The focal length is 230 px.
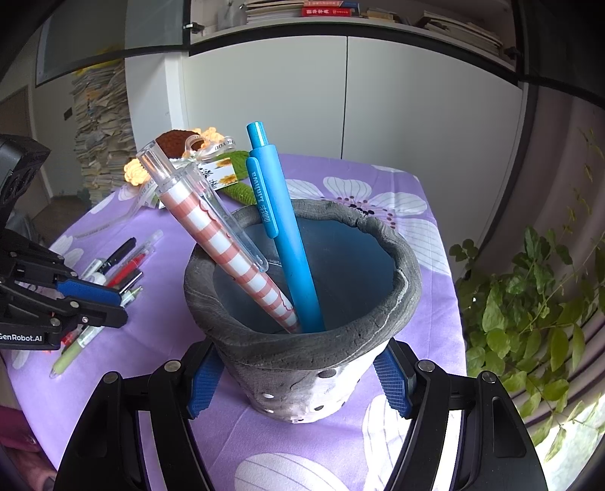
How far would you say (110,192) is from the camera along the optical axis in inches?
40.28

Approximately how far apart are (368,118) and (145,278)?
610mm

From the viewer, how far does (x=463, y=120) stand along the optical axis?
42.9 cm

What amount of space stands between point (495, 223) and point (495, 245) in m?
0.079

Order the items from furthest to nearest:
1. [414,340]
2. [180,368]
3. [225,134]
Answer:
[225,134], [414,340], [180,368]

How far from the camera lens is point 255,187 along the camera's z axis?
0.247ft

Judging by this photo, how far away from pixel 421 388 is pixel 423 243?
20.0 centimetres

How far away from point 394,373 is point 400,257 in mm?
46

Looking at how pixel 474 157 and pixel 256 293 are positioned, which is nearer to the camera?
pixel 256 293

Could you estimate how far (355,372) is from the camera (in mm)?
71

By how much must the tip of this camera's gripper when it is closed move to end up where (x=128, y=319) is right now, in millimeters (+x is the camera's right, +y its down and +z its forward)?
(-147, 16, 24)

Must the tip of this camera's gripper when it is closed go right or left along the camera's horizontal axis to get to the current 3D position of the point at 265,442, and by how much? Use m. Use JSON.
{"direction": "left", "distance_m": 0.021}

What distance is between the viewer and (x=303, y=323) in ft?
0.313

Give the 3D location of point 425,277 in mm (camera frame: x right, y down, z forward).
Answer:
(116, 17, 195)

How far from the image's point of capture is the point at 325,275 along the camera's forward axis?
0.109m

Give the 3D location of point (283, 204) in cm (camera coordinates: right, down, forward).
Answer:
(-0.6, -1.9, 7.8)

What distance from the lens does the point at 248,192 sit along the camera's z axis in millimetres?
264

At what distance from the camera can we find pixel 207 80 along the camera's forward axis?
52.5 centimetres

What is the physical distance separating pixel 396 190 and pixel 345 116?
1.137 feet

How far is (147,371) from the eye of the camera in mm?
124

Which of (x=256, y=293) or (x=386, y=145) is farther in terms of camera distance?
(x=386, y=145)

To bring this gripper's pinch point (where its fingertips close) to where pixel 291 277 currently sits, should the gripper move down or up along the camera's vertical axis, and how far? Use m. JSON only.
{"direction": "up", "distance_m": 0.029}

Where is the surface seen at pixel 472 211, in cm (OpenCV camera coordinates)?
(55.0, -15.1, 58.7)

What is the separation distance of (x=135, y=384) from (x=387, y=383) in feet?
0.333

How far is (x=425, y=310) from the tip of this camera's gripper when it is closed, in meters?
0.107

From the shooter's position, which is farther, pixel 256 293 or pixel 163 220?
pixel 163 220

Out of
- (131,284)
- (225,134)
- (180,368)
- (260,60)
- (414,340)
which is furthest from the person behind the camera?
(225,134)
